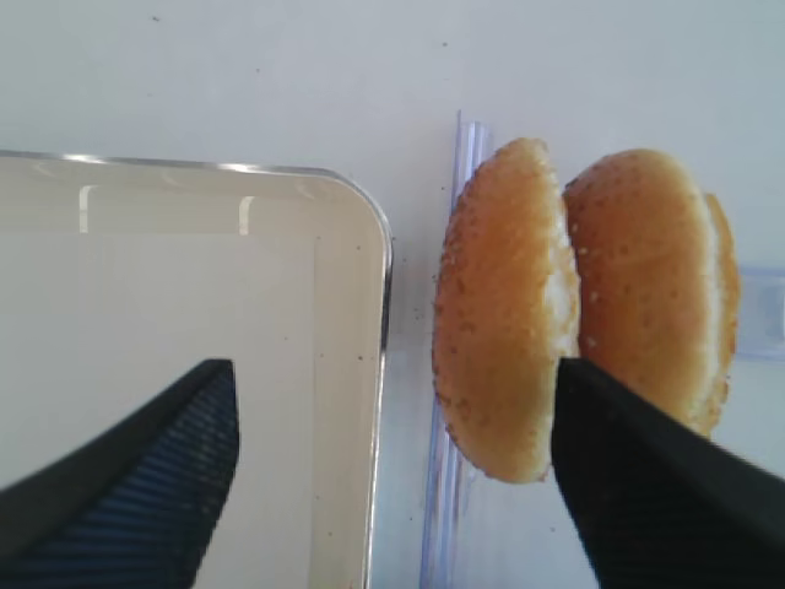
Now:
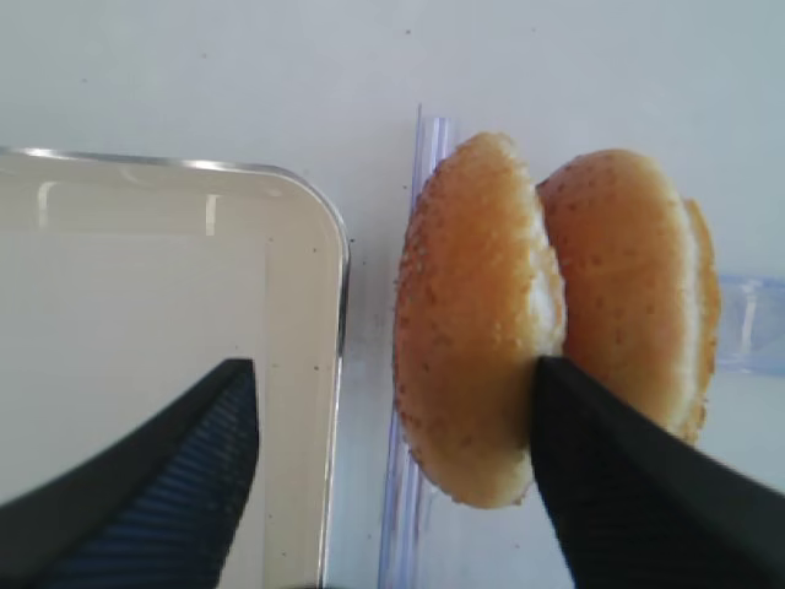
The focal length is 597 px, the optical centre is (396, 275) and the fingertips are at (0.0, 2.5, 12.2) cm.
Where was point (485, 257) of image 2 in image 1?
[508, 253]
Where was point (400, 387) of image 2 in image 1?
[435, 369]
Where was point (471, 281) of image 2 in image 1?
[496, 274]
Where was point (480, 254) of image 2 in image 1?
[504, 250]
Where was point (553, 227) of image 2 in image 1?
[583, 222]
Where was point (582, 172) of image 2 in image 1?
[608, 171]
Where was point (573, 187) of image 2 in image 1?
[600, 185]
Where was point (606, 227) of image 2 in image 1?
[632, 220]
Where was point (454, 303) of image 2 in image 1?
[480, 294]
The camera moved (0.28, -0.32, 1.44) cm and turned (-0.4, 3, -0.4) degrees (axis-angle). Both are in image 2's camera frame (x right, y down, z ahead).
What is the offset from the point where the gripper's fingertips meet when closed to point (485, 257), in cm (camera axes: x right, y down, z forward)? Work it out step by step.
Match in image 1: (508, 253)
Lens distortion: small
Corrected for the turn = (508, 253) rotated by (0.4, -3, 0.4) degrees = (476, 250)
Shift in x = 476 - 485 = -9 px, too small to triangulate
Estimated depth ~ 11.6 cm
Right of the camera = (x - centre x) * depth / focal length = (485 - 396) * 11.6 / 597 = 1.7 cm
Down from the camera = (y - centre y) * depth / focal length = (257 - 275) * 11.6 / 597 = -0.3 cm
From the fingertips = (right, down, depth) - fingertips = (1.7, -0.3, 11.6) - (0.0, 2.5, 12.2) = (1.7, -2.8, -0.6) cm
Is that point where the fingertips would close? no
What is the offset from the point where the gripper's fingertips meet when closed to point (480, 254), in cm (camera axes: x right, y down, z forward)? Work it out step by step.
Match in image 1: (504, 250)
Lens distortion: small
Corrected for the turn = (504, 250) rotated by (0.4, -3, 0.4) degrees = (472, 247)
Shift in x = 472 - 480 = -8 px, too small to triangulate
Estimated depth ~ 11.7 cm
Right of the camera = (x - centre x) * depth / focal length = (480 - 396) * 11.7 / 597 = 1.6 cm
Down from the camera = (y - centre y) * depth / focal length = (254 - 275) * 11.7 / 597 = -0.4 cm
From the fingertips = (right, down, depth) - fingertips = (1.6, -0.4, 11.7) - (0.0, 2.5, 12.2) = (1.6, -2.9, -0.5) cm
Is that point where the fingertips would close? no
